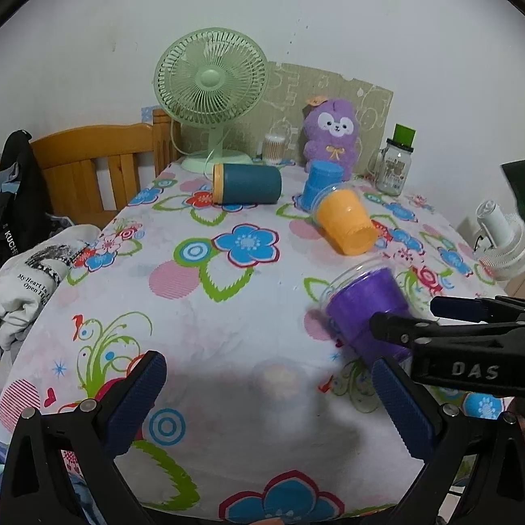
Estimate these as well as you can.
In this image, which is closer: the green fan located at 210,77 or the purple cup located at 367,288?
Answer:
purple cup
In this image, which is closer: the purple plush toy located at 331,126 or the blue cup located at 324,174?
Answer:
blue cup
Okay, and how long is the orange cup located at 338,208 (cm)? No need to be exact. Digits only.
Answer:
10
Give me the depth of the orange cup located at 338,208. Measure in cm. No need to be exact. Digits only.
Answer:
30
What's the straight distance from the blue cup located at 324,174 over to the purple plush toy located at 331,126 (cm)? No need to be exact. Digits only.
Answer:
26
